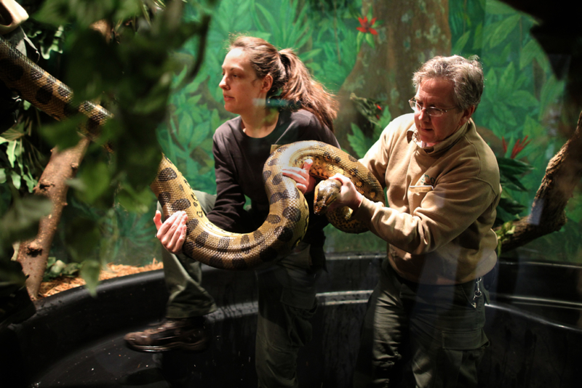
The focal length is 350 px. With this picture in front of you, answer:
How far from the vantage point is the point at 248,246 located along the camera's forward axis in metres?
1.39

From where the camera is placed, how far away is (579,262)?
1067 mm

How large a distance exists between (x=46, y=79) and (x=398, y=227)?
1399mm

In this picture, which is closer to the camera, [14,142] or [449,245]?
[449,245]

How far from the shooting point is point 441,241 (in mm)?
1167

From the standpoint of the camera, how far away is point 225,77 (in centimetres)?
126

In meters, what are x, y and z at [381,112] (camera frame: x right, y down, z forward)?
(0.48, -0.43, 1.85)

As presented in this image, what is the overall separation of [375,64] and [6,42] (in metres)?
1.44

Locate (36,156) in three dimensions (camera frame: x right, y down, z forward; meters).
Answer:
(-1.63, -0.24, 2.25)

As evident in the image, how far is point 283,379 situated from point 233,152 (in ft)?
3.56

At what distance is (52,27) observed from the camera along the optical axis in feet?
5.69

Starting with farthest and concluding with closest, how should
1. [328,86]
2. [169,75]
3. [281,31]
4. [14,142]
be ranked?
[14,142] > [328,86] > [281,31] > [169,75]

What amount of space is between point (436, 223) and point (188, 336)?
1231 millimetres

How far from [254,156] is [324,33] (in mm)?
653

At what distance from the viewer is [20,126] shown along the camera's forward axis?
2105 millimetres

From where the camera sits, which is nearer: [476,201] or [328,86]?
[476,201]

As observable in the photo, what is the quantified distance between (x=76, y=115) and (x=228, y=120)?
1.22 meters

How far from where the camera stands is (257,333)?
1.73 metres

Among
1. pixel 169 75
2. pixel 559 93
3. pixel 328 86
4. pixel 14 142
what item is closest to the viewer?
pixel 169 75

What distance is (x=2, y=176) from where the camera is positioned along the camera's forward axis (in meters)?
1.96

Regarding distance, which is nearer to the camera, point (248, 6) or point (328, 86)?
point (248, 6)

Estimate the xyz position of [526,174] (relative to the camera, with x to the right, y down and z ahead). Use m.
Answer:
(0.84, -0.07, 1.26)

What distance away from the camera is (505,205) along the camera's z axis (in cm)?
158
